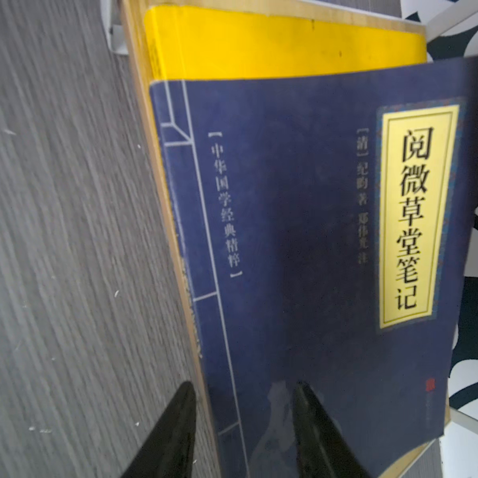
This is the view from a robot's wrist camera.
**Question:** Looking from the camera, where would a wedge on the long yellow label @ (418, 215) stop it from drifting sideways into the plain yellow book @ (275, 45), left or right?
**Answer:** Left

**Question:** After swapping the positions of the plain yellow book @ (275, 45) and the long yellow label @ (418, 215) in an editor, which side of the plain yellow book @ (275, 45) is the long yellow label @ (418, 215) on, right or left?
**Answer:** Left

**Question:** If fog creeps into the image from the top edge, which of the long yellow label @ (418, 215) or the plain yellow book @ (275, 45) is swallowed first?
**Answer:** The plain yellow book

